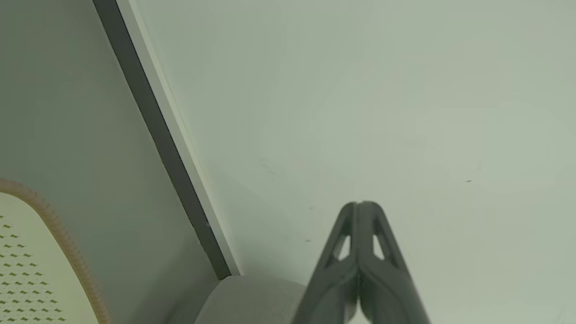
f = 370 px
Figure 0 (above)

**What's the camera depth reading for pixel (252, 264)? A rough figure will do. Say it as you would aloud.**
Eighty-four centimetres.

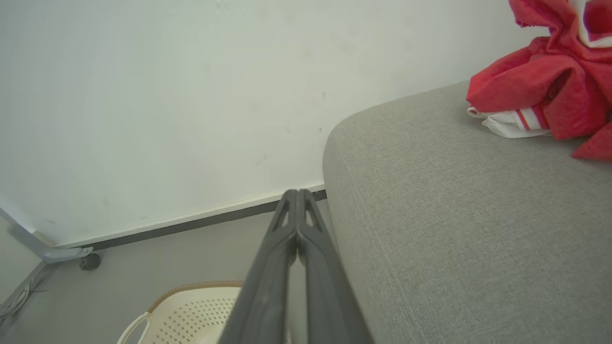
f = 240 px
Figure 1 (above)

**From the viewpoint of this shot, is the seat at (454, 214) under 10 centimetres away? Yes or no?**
No.

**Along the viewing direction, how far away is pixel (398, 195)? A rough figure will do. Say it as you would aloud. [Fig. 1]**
Twenty-seven centimetres.

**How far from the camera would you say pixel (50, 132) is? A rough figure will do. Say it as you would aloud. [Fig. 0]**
Fifty-seven centimetres.

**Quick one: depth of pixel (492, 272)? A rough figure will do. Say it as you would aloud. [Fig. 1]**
Eighteen centimetres.

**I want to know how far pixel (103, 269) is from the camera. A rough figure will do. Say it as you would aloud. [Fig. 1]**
Eighty-two centimetres.

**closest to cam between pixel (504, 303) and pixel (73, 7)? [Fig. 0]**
Pixel (73, 7).

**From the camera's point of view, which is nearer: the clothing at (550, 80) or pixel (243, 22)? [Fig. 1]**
The clothing at (550, 80).

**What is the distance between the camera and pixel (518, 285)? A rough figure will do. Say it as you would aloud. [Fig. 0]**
Seventy centimetres.

